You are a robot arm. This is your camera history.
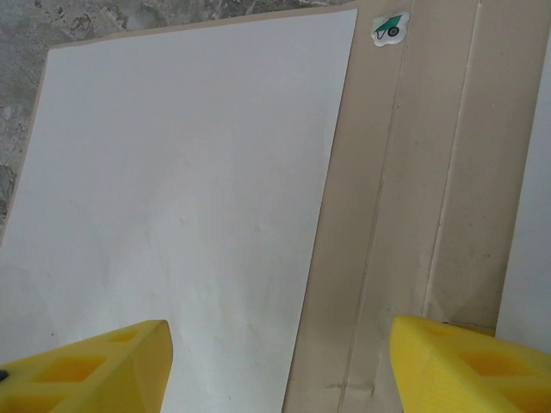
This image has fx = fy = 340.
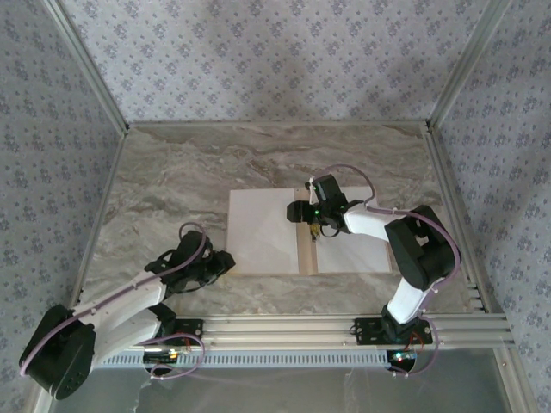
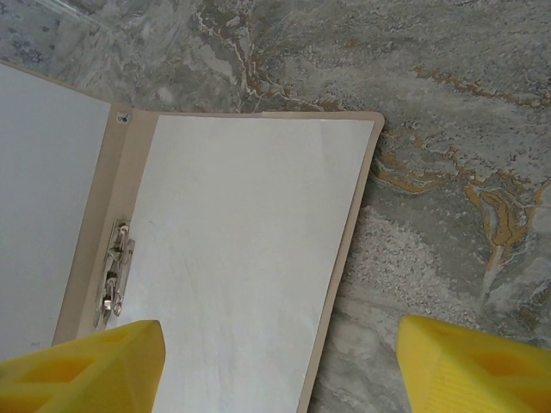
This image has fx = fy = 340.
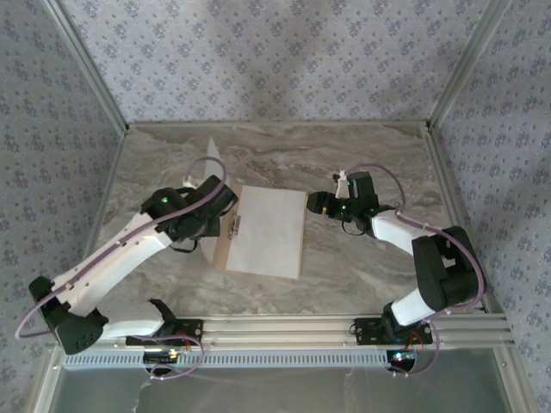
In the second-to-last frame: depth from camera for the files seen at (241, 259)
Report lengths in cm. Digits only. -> 21.6
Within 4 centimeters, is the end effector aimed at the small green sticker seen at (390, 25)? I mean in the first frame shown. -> no
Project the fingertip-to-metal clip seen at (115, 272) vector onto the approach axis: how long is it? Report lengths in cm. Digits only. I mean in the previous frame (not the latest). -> 19.3
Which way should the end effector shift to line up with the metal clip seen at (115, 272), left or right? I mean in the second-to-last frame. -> left
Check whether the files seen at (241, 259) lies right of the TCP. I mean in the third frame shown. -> no
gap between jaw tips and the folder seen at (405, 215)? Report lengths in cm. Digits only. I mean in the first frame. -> 5.4
